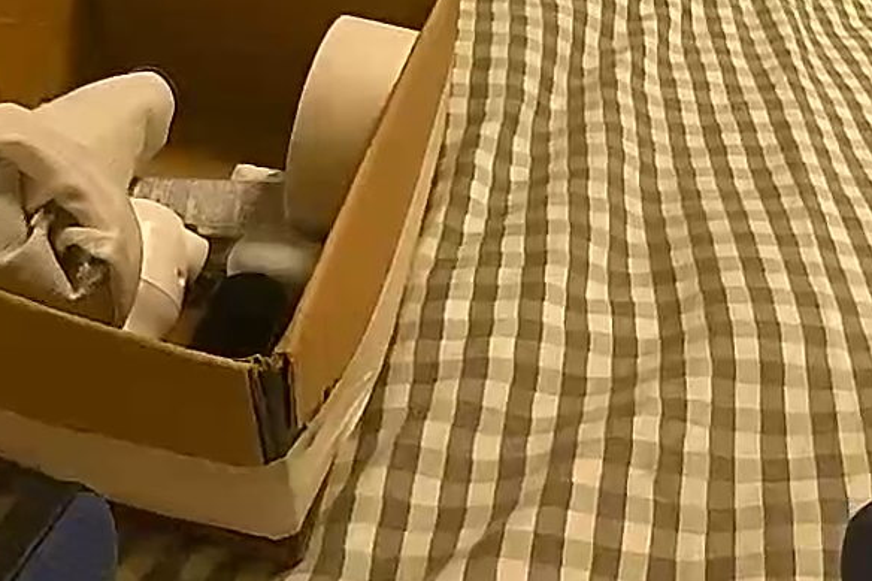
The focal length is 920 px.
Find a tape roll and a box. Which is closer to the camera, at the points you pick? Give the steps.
Tape roll: at (354, 69), depth ~ 30.5 cm
Box: at (230, 9), depth ~ 39.6 cm
Compare the depths: 30.5 < 39.6
Closer to the camera: tape roll
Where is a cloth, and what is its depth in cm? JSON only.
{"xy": [23, 184], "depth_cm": 25.2}
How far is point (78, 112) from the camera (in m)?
0.303
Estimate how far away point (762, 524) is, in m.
0.276
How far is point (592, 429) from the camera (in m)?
0.308
